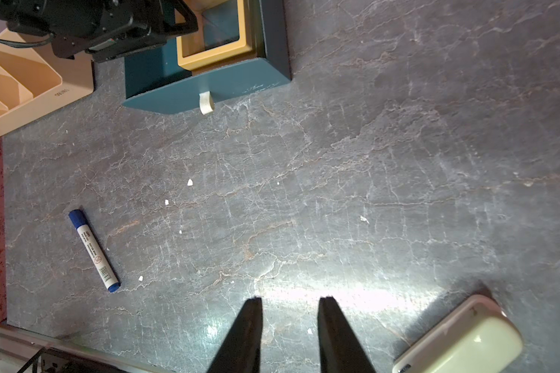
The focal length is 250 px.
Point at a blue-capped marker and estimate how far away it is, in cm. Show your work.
Pixel: (76, 215)
Opposite edges: (73, 210), (115, 290)
Size in pixels = sqrt((115 - 73)**2 + (290 - 210)**2) = 90 px
Physical size ~ 14.4 cm
Depth = focal length * physical size / size in pixels = 250 * 14.4 / 90 = 40.0 cm
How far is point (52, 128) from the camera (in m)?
0.458
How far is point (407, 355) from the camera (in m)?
0.222
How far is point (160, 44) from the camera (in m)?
0.219
